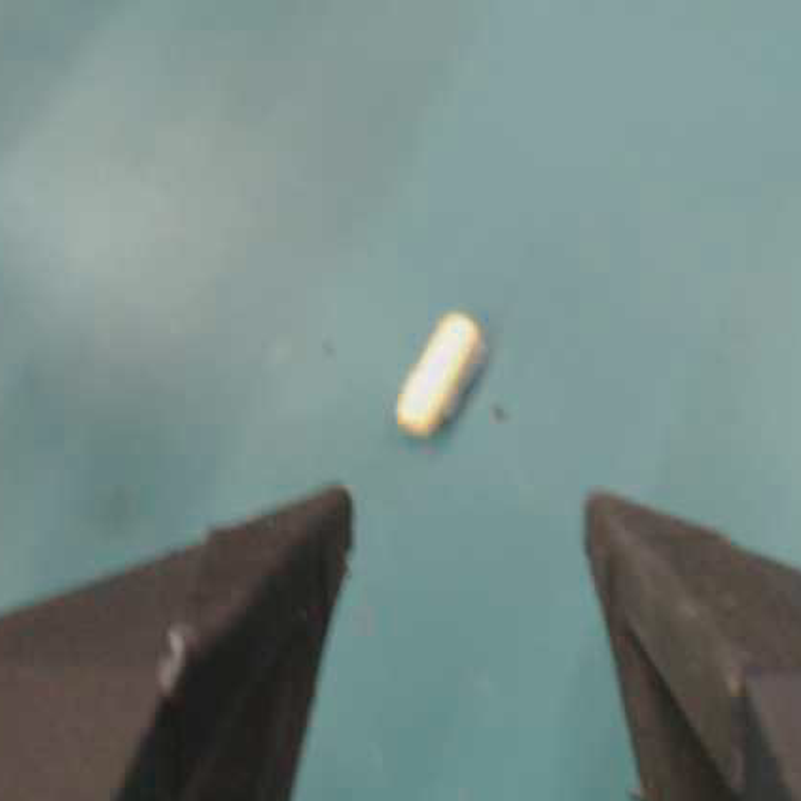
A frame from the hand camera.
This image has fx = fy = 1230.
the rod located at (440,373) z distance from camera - 9 in
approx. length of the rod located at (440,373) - 1 in
